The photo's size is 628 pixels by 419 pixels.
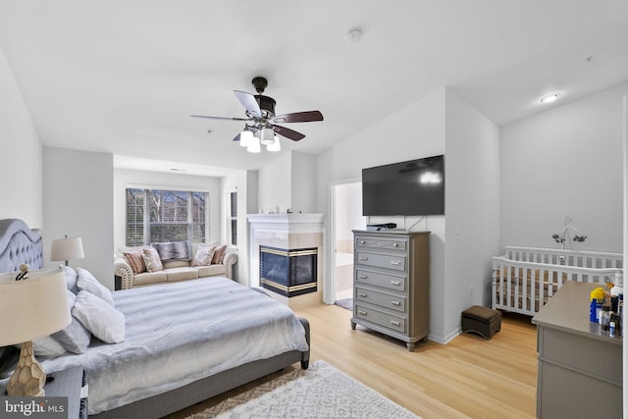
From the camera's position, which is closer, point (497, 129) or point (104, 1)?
point (104, 1)

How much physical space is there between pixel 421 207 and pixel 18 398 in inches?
134

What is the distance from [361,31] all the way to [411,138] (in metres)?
1.61

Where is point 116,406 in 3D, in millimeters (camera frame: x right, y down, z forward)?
(-1182, 1179, 1679)

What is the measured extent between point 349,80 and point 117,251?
541 cm

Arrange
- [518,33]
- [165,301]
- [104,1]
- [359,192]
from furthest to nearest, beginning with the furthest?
[359,192] > [165,301] > [518,33] > [104,1]

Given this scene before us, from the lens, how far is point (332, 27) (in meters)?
2.14

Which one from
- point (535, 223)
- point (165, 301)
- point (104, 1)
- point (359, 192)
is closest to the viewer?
point (104, 1)

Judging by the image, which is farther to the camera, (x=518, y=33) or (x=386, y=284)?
(x=386, y=284)

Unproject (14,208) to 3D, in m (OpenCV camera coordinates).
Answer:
(-2.49, -0.01, 2.33)

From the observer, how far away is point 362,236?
3.53 meters

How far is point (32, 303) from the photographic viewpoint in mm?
1078

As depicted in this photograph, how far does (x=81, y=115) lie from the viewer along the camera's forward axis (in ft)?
10.2

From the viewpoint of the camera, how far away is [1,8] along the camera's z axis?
1727 mm

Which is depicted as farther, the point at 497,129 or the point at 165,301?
the point at 497,129

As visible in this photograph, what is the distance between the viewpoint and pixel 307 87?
9.62ft

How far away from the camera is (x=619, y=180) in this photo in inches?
144

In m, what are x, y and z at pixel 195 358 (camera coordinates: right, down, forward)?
(-0.84, 1.06, 2.00)

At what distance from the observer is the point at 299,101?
10.4 feet

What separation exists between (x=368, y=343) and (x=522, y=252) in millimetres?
2946

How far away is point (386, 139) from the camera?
3.77 m

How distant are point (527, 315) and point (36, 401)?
4890 mm

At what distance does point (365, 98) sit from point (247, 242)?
3.57 metres
